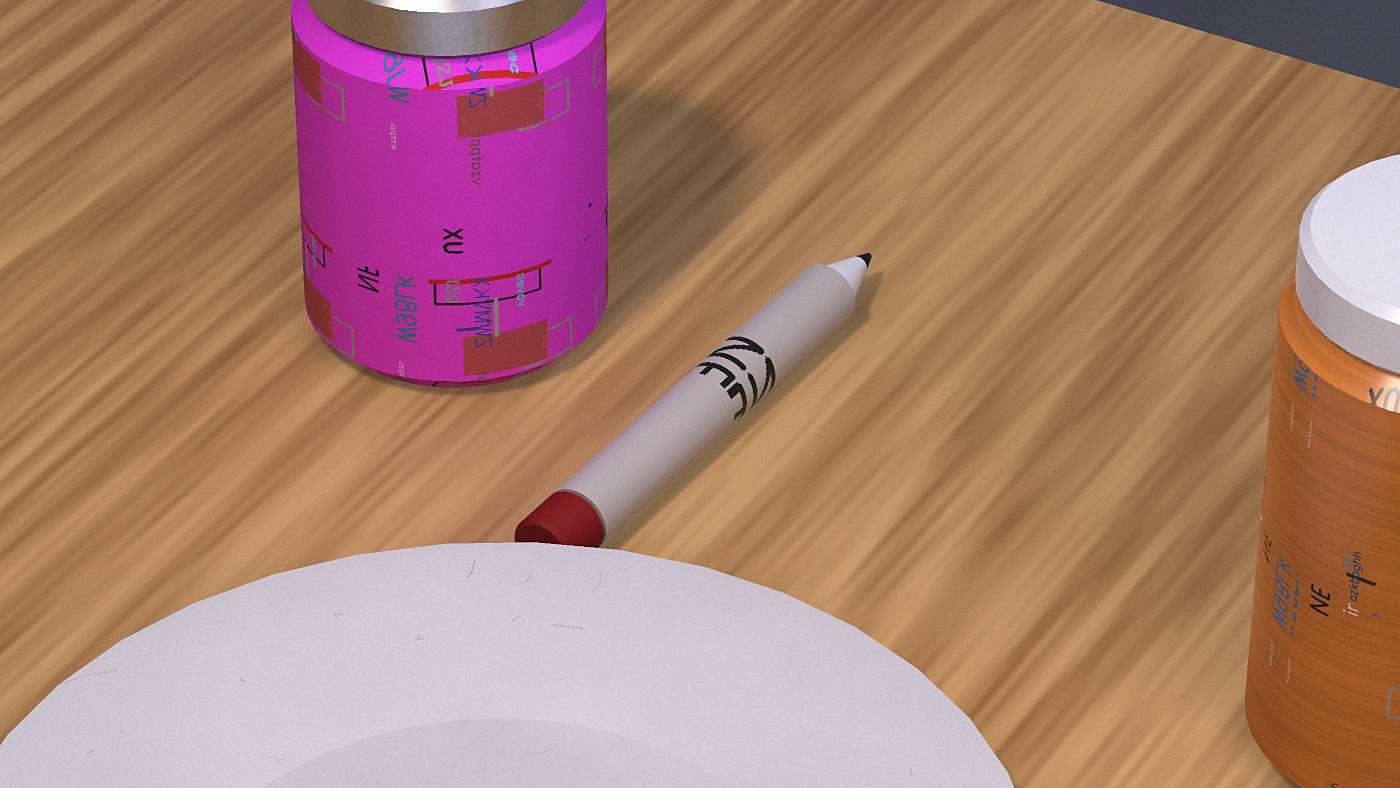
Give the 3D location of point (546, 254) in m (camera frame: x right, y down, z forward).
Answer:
(-0.034, -0.031, 1.146)

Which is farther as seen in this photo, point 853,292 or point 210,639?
point 853,292

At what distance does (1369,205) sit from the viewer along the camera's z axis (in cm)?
100.0

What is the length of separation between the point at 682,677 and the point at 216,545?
11.7 cm

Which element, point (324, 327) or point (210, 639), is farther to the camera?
point (324, 327)

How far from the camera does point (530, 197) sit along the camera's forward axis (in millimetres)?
1134

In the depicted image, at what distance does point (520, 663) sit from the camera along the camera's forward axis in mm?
1069

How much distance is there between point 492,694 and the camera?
106.5 cm

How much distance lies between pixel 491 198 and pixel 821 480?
9.6 cm

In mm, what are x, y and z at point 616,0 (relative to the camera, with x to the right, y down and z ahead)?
(-21, -100, 1304)

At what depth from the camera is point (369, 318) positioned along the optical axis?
1.153m

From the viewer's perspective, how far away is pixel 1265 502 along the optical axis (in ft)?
3.369

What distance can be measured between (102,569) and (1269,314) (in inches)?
11.02

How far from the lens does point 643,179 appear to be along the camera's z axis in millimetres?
1236

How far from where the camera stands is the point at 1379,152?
1.248 m

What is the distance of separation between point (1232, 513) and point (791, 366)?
0.352ft

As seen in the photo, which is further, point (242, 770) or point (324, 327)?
point (324, 327)
